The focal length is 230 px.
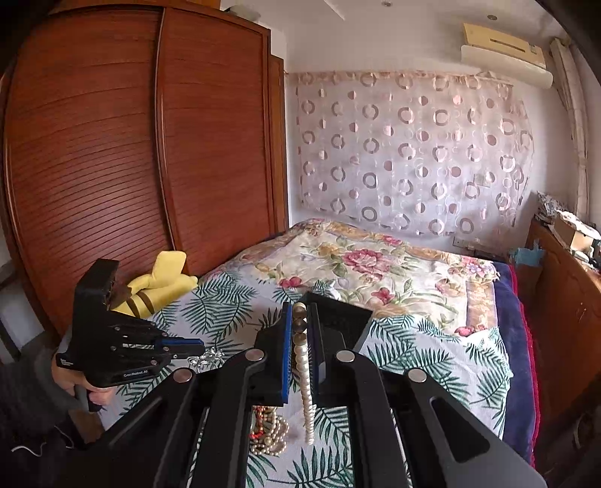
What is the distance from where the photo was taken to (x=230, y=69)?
0.881m

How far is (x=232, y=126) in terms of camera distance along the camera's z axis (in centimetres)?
104.3

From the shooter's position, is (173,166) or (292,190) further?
(292,190)

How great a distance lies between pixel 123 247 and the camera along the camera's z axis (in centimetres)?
74.4

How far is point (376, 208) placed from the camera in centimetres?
205.0

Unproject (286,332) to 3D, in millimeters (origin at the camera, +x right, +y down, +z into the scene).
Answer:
(-6, 34, 96)

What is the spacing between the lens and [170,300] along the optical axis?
0.672 m

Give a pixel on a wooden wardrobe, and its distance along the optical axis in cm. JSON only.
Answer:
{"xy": [113, 150], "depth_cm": 59.8}

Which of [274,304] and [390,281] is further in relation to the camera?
[390,281]

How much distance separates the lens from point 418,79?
133.2cm

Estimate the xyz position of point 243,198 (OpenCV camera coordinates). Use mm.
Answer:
(-319, -311, 1262)

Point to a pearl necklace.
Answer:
[306,375]

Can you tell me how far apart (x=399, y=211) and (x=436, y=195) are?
38.5cm

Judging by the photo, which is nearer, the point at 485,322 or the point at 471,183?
the point at 485,322

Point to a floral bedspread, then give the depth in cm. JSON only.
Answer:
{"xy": [368, 263], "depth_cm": 116.7}

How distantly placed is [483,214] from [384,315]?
152.8 cm

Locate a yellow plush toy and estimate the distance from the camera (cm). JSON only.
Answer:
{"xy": [162, 285], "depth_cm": 67.2}

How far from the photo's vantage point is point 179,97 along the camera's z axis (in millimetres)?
729

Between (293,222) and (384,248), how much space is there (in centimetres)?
145.0

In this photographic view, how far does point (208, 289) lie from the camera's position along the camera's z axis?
0.520m

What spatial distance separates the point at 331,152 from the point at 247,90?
1.189m
